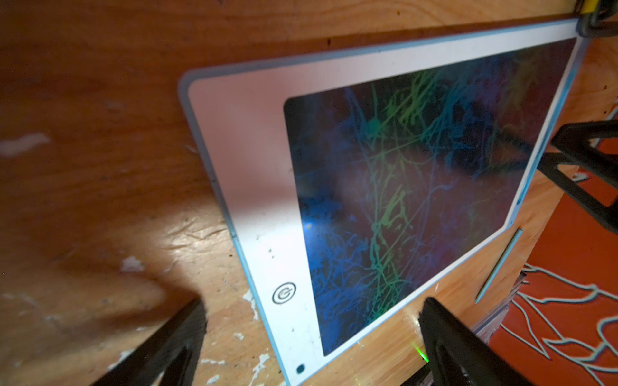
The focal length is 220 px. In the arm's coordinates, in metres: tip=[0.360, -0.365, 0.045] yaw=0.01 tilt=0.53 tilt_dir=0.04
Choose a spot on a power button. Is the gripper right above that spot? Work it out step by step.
Power button: pixel (284, 293)
Going straight down, the gripper lands at: (290, 277)
Offset right in the image ≈ -0.004 m
Offset up in the image ≈ -0.009 m
Image right, in the arm's axes = (cos(yaw), sin(yaw)) = (cos(0.01), sin(0.01)) = (1.000, 0.010)
Image up, in the arm's axes = (-sin(yaw), cos(yaw)) = (-0.010, 1.000)
Move = offset right × image right + offset up × image up = -0.004 × (1.000, 0.010) + (-0.009) × (-0.010, 1.000) = (-0.004, -0.009) m
New position = tip + move = (0.360, -0.365) + (-0.004, -0.009) = (0.356, -0.374) m
Distance to move = √((-0.004)² + (-0.009)²) = 0.010 m
Lined up (within 0.02 m)? 0.010 < 0.02, so yes
